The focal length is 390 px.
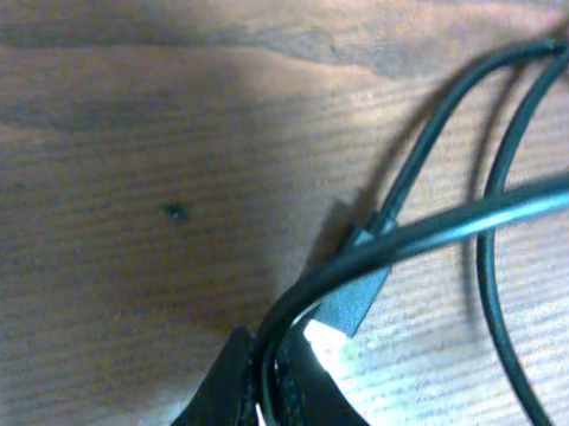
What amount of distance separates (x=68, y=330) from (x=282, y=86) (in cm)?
8.1

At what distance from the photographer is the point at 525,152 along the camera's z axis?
121 millimetres

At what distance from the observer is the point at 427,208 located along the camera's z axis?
113mm

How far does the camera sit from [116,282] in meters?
0.092

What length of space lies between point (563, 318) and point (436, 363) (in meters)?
0.047

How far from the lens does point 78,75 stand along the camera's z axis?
0.290ft

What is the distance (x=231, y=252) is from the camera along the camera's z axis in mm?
99

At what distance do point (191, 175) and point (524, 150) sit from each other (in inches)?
3.95

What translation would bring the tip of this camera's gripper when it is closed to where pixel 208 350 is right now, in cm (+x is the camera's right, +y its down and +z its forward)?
(-1.4, 0.2, 0.3)

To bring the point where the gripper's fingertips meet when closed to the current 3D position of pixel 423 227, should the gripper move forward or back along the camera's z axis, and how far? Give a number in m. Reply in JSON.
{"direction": "back", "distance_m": 0.025}

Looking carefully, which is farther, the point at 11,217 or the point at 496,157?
the point at 496,157

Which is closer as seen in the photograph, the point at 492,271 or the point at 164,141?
the point at 164,141

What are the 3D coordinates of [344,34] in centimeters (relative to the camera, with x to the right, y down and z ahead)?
(1.6, -4.8, 10.4)

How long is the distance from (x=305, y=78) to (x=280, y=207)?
0.114ft

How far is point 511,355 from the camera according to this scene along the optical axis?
116 mm

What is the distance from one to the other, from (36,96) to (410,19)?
10.0 cm

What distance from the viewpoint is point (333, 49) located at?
0.340 feet

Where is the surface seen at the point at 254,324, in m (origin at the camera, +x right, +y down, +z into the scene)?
(-0.008, 0.029, 0.101)

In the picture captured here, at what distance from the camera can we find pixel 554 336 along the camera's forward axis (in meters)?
0.126

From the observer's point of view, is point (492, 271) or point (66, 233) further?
point (492, 271)

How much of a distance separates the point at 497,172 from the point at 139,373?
0.112 metres

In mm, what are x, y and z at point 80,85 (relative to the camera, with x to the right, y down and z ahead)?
(-49, -30, 88)

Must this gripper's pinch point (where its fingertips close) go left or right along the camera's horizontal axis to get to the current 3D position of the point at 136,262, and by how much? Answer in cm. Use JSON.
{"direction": "left", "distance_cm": 3.1}

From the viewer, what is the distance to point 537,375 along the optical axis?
12.5 cm

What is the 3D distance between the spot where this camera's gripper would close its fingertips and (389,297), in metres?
0.040
